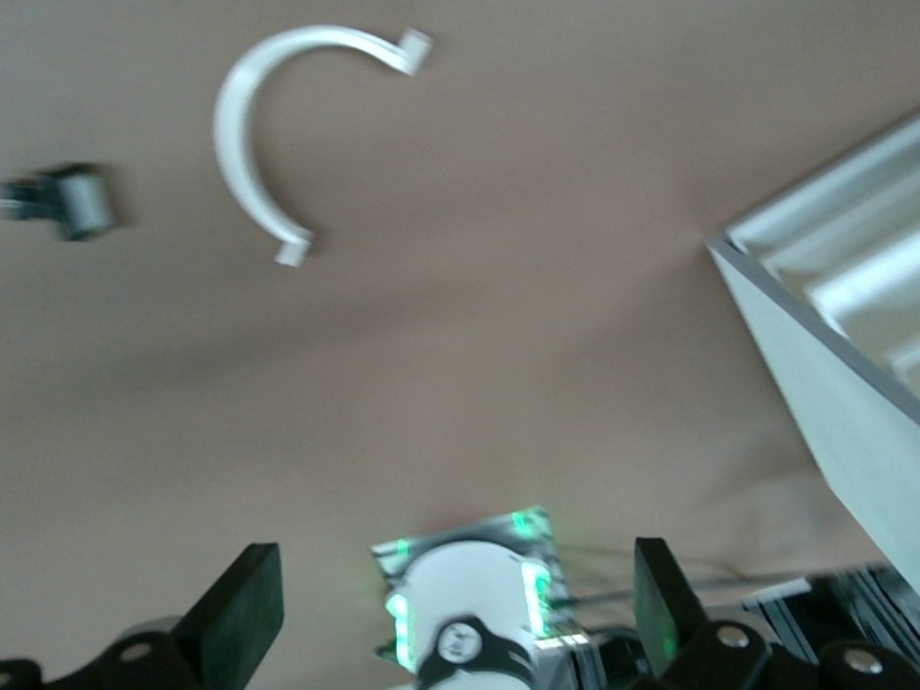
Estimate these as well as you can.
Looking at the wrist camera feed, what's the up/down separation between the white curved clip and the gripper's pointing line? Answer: up: 0.183 metres
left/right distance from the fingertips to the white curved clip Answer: left: 0.179 metres
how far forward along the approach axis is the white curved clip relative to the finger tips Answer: 0.273 metres
